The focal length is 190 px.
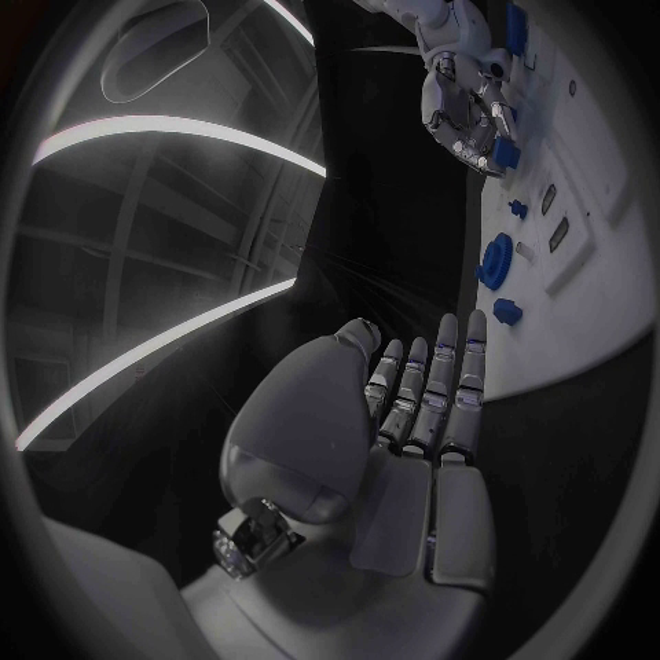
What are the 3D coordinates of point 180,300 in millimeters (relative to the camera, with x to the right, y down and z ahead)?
(-1637, -262, 1636)

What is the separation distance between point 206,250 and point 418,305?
2.111 meters

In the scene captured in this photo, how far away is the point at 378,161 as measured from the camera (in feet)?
3.850

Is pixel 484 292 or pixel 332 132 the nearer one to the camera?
pixel 484 292

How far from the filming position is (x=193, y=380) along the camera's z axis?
0.708m

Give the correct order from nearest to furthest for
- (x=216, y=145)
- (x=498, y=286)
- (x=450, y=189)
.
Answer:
(x=498, y=286) < (x=450, y=189) < (x=216, y=145)

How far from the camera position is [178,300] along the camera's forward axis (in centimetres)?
160.9

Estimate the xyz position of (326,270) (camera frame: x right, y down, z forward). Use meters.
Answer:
(-0.049, -0.370, 1.408)

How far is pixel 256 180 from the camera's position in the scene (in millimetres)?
2025

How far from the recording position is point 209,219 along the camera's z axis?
164.8 cm

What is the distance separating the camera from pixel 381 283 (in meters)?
1.247

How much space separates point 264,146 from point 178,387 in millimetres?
1480

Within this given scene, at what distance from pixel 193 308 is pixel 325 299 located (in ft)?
5.303

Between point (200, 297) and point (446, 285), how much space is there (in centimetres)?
239.3

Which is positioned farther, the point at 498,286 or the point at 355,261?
the point at 355,261

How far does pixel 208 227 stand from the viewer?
1667 mm

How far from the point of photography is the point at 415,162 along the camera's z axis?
1024mm

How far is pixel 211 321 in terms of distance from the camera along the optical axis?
137.7cm

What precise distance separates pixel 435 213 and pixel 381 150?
530mm

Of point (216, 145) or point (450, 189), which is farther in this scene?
point (216, 145)

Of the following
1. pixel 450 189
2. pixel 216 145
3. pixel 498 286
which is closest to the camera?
pixel 498 286

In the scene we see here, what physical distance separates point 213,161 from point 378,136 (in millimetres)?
1664

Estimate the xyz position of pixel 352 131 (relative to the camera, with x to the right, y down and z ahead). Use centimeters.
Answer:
(14.5, -118.2, 109.9)
